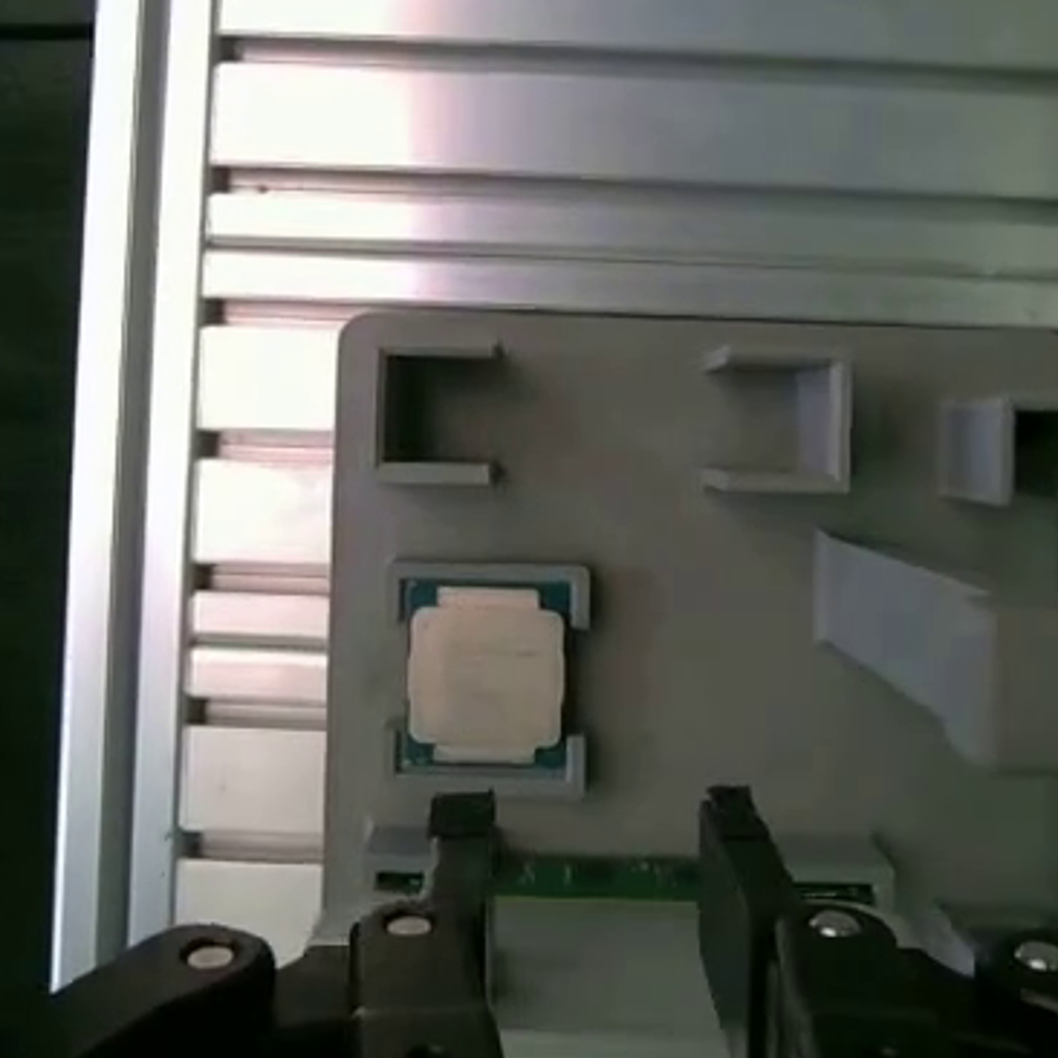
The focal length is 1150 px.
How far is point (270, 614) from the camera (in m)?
0.34
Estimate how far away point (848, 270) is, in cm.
34.6
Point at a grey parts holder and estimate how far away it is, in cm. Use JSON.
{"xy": [1027, 686], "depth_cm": 19.6}
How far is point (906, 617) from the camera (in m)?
0.26
